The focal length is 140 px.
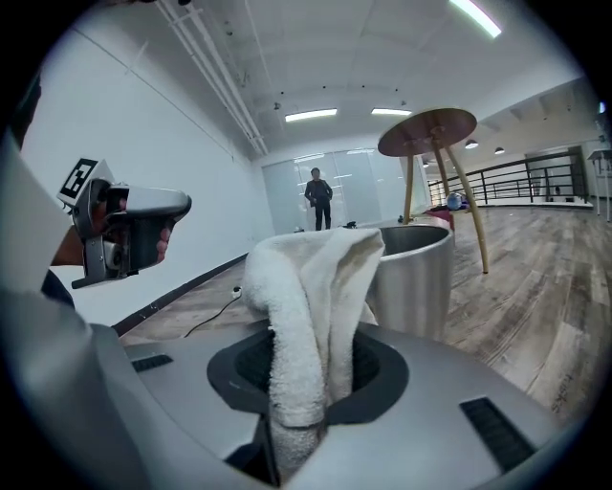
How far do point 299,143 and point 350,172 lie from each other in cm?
178.5

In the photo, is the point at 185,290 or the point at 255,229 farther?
the point at 255,229

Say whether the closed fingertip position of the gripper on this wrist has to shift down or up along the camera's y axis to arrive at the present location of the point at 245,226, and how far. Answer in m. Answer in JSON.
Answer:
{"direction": "up", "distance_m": 0.473}

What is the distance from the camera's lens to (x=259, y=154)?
371.3 centimetres

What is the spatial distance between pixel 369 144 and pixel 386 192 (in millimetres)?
1653

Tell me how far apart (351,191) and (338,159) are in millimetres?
1076

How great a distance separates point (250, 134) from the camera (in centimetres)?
269.2

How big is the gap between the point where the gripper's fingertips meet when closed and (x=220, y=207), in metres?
2.443

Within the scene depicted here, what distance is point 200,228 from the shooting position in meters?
1.500

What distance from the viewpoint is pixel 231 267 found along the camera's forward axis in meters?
1.964

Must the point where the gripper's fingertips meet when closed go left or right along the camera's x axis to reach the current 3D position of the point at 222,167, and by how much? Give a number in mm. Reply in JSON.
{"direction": "left", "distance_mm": 1535}

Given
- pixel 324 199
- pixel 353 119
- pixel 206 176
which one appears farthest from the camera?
pixel 353 119

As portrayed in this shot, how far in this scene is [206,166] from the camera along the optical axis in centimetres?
169.8

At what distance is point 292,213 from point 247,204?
1.417m

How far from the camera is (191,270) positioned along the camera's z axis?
1.228 meters

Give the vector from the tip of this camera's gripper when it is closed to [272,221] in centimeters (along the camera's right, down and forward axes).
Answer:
(-108.5, -80.1, 407.9)

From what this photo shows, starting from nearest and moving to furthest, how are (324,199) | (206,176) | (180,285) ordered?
(180,285) → (206,176) → (324,199)

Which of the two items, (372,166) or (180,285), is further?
(372,166)

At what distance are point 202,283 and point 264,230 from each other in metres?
2.845

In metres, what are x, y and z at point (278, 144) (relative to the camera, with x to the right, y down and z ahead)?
(-0.904, -3.077, 3.783)

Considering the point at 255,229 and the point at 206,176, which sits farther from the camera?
the point at 255,229

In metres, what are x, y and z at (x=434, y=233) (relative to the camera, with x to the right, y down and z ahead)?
(0.193, -0.021, 0.179)

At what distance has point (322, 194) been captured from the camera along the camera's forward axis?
10.101 feet

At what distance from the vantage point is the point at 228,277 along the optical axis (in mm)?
1425

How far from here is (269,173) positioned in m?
3.951

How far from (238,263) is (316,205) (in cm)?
201.5

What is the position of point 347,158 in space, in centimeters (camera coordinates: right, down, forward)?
(119.4, -270.6, 393.1)
